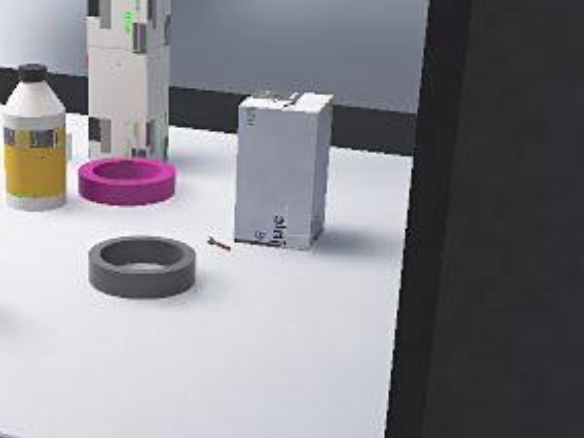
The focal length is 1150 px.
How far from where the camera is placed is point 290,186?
1100 millimetres

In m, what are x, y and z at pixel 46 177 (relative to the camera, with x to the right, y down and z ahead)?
(-0.254, -0.044, 1.181)

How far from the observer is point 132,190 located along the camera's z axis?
1.215 m

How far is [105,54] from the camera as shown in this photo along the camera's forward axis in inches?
50.96

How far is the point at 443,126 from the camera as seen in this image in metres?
0.579

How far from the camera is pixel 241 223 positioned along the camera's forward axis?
1122 mm

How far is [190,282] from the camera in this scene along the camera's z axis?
3.314 feet

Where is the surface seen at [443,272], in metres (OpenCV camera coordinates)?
(0.076, 0.028, 0.607)

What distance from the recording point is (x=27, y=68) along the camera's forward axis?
3.813 ft

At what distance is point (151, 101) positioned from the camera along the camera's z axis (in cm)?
131.2

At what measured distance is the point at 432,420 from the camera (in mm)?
656
